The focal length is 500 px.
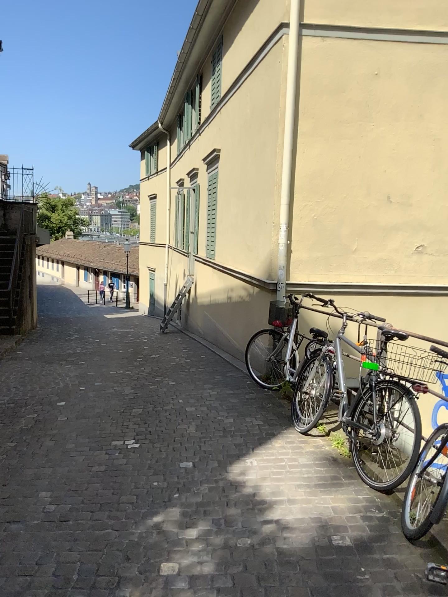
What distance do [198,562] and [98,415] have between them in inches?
100

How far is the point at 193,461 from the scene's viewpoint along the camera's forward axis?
11.9 ft

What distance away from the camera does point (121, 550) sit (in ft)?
8.27

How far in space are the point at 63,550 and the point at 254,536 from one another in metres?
0.98

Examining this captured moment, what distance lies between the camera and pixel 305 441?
4004 mm

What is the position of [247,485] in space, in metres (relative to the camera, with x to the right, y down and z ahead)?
(0.15, 1.23, 3.23)

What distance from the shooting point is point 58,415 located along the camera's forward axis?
4.68 metres

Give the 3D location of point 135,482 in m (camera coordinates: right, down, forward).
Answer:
(-0.59, 1.23, 3.27)

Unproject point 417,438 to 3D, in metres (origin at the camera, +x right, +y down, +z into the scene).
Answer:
(1.16, 0.85, 2.98)

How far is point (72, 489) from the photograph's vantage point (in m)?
3.19

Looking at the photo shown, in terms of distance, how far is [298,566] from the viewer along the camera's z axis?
2.36 meters

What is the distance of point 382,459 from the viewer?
352 centimetres

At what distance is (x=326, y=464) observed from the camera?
11.7 ft

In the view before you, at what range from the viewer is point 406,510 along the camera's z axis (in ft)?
9.14
